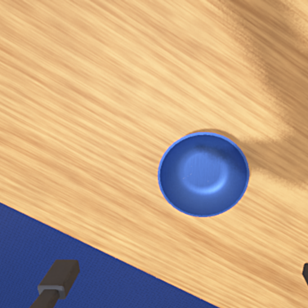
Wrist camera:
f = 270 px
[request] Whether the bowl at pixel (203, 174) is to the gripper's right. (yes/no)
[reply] Yes.
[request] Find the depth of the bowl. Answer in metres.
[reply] Approximately 0.376 m.
